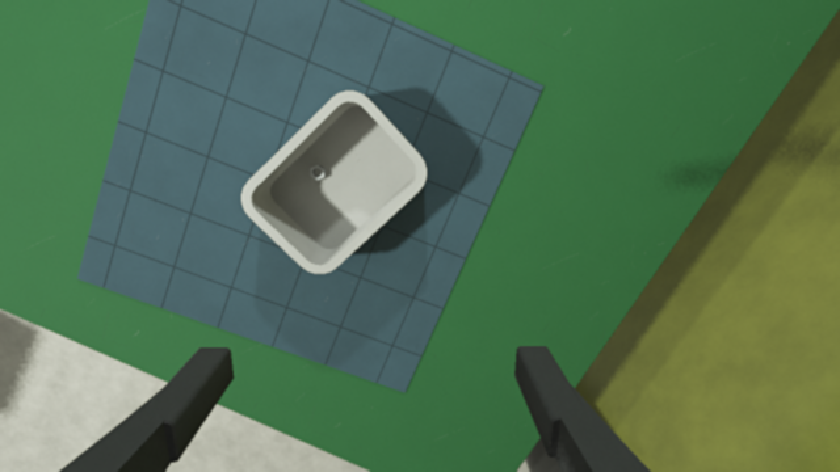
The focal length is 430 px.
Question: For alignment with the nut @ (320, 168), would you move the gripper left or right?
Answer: left

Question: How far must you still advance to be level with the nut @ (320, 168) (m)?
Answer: 0.292 metres

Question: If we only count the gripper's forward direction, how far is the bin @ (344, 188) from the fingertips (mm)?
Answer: 298 millimetres

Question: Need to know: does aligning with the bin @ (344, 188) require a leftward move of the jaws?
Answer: yes

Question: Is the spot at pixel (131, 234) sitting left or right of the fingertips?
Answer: left

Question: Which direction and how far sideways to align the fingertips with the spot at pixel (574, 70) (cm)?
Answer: right 17.0 centimetres

